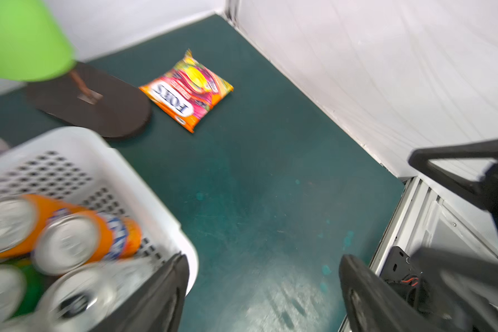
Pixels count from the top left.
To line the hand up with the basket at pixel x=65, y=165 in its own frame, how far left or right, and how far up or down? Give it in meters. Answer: The gripper should go 0.278 meters left and 0.037 meters down.
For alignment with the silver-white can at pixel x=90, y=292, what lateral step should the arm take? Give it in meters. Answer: Something like 0.159 meters left.
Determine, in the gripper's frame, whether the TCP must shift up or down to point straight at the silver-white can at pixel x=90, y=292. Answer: Move down.
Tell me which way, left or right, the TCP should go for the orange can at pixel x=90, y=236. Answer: That's left.
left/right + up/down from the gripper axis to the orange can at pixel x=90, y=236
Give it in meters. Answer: It's 0.191 meters left and 0.075 meters down.
